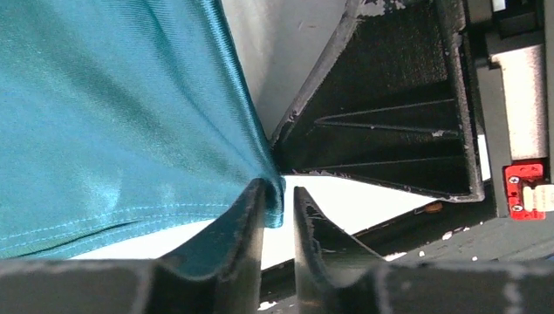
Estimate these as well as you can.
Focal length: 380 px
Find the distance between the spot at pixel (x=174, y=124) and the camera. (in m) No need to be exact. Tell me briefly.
Approximately 0.15 m.

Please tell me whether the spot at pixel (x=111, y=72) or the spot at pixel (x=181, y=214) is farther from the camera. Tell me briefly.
the spot at pixel (x=181, y=214)

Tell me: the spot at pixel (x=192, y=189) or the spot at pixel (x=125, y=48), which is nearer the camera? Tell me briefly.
It's the spot at pixel (x=125, y=48).

